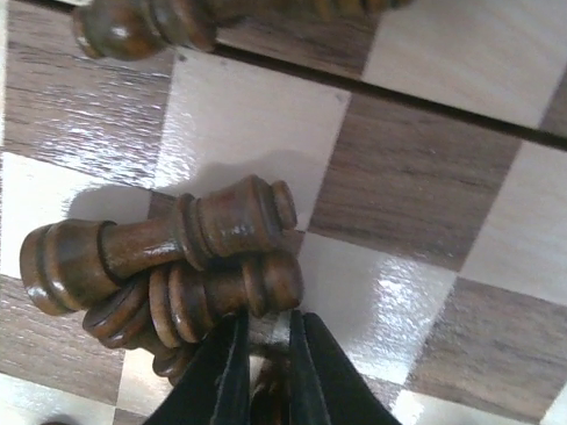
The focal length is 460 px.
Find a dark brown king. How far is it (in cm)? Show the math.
Pixel: (73, 261)
Edges: (23, 277), (294, 209)
Size in pixels = √((294 − 23)² + (277 − 209)²) = 279 px
True size ≈ 4.9 cm
Depth = focal length × true size ÷ size in pixels = 460 × 4.9 ÷ 279 = 8.1 cm
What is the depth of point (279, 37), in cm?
7.5
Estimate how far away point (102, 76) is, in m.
0.08
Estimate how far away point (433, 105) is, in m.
0.08
